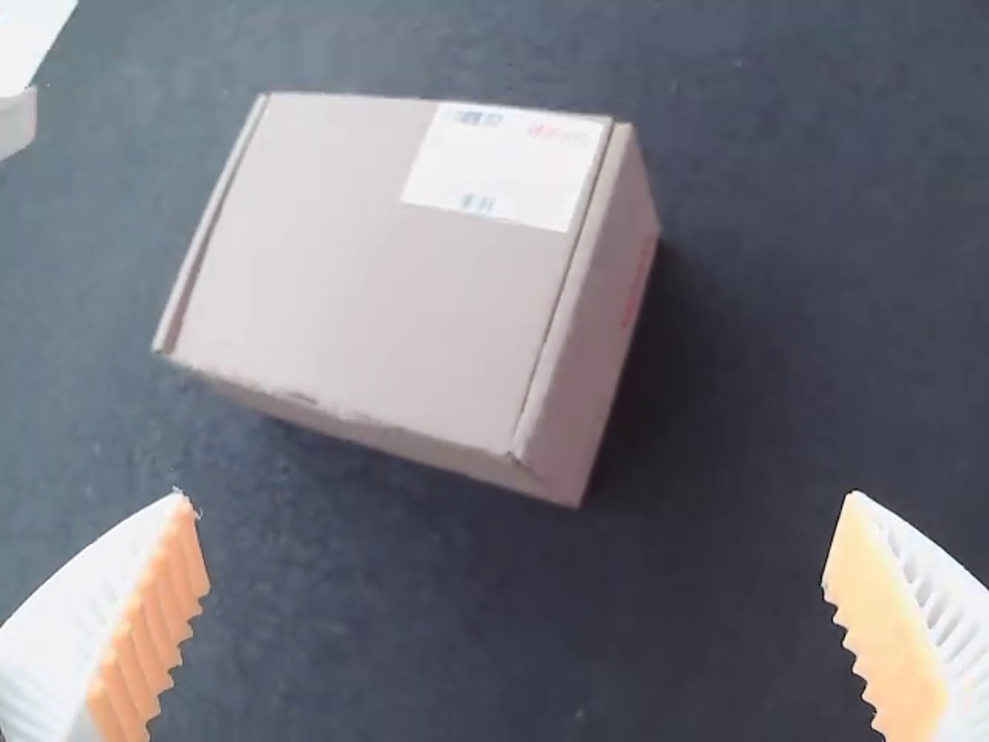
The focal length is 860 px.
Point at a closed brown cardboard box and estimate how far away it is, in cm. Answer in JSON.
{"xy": [388, 296], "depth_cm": 30.8}
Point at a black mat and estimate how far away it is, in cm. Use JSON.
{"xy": [773, 232], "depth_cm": 37.0}
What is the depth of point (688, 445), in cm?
35.2
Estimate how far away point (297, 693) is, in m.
0.364
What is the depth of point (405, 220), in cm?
31.6
